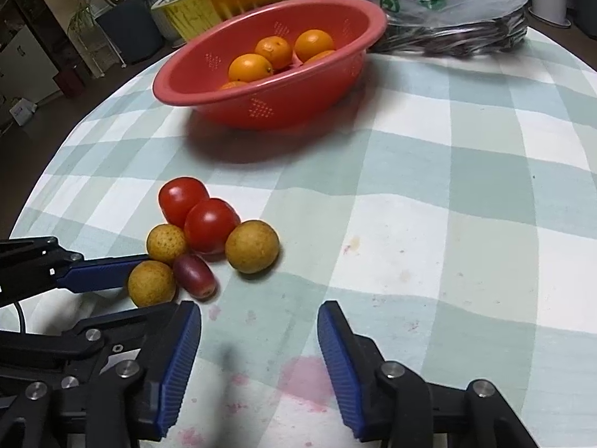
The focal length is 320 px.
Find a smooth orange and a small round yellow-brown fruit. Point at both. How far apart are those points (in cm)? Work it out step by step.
Smooth orange: at (314, 40), depth ≈ 24.8 cm
Small round yellow-brown fruit: at (251, 248), depth ≈ 15.0 cm
Gap in the image plane ≈ 18.4 cm
Depth gap = 24.8 - 15.0 = 9.8 cm
Total distance = sqrt(gap in the image plane^2 + depth gap^2) = sqrt(18.4^2 + 9.8^2) = 20.8 cm
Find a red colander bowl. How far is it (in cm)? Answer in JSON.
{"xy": [288, 97], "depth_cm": 18.8}
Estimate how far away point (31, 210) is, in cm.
32.0
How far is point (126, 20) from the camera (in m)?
1.846
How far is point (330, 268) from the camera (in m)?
0.151
